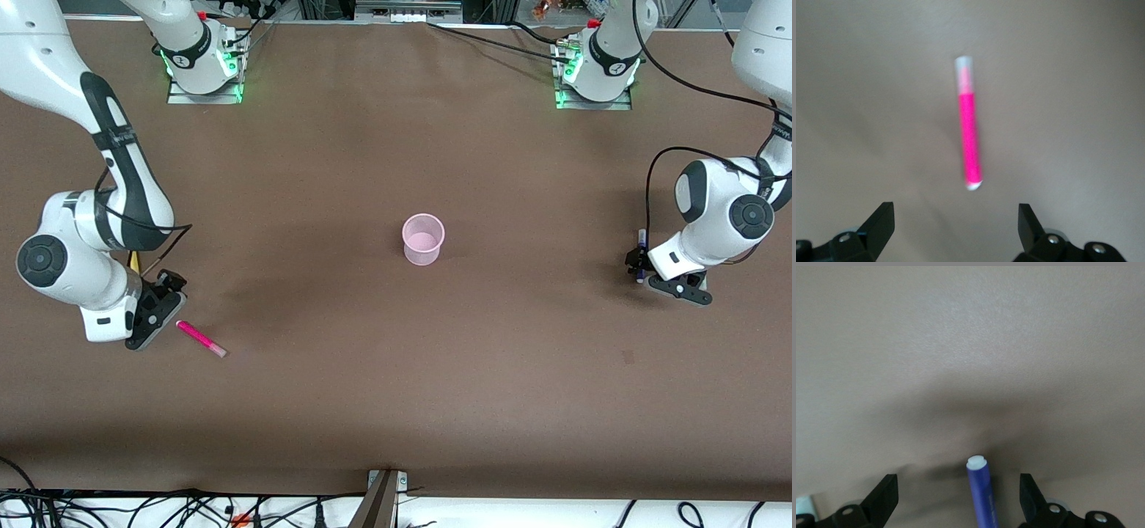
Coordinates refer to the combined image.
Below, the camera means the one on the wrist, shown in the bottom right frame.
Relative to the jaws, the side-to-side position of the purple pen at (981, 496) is 1.7 centimetres to the right.
